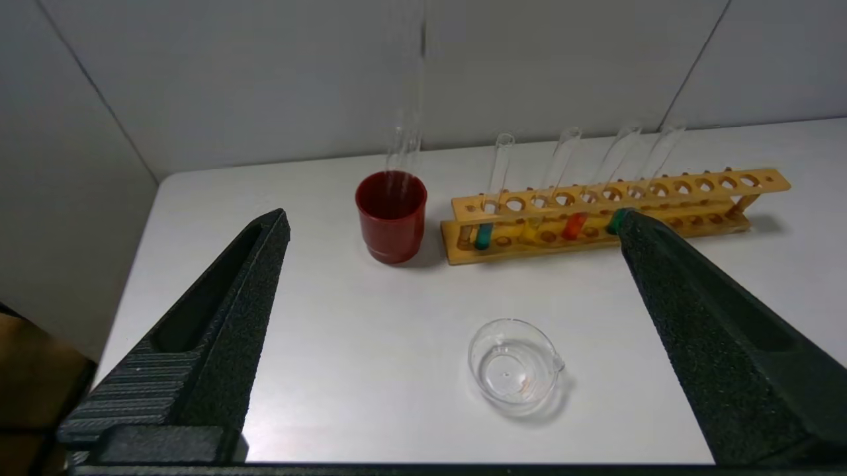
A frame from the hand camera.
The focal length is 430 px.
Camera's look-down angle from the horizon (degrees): 53°
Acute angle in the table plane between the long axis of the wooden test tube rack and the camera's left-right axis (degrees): 8°
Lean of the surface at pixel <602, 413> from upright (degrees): 90°
